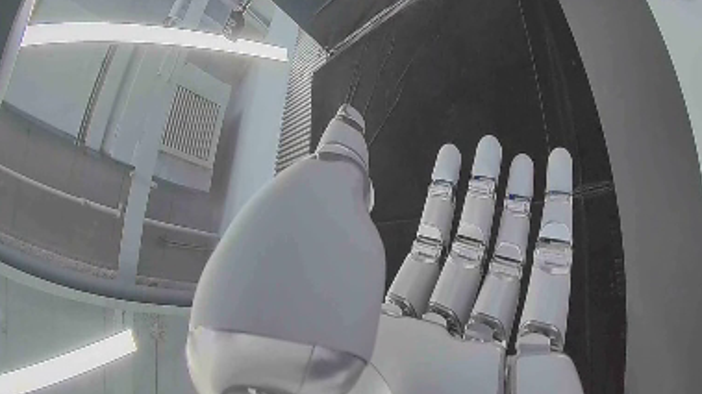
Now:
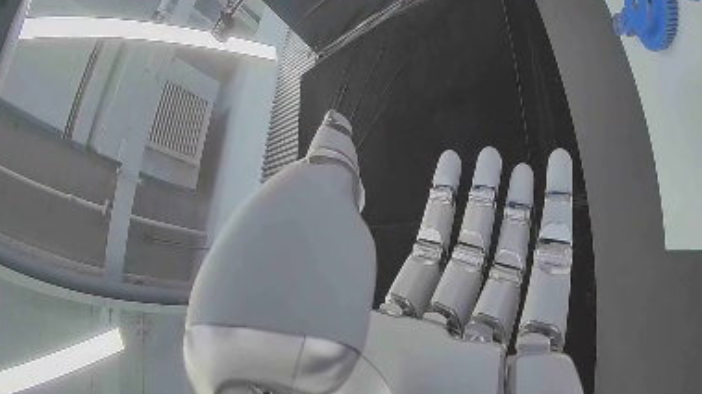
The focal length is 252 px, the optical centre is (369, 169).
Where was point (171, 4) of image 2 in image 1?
[182, 10]
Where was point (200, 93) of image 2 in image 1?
[212, 97]
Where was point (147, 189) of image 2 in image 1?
[160, 193]
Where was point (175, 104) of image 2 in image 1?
[187, 108]
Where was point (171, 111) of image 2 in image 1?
[183, 115]
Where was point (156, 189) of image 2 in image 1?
[170, 192]
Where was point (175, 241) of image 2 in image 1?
[188, 244]
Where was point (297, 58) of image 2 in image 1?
[308, 57]
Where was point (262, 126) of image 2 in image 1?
[274, 127]
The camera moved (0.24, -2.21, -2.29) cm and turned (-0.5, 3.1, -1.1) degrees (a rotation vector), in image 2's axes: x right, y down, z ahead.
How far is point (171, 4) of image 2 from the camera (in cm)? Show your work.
In image 1: (182, 10)
Lens distortion: too large to triangulate
Estimated depth ≈ 159.9 cm
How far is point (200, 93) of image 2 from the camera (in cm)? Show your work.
In image 1: (212, 97)
Lens distortion: too large to triangulate
Estimated depth ≈ 185.8 cm
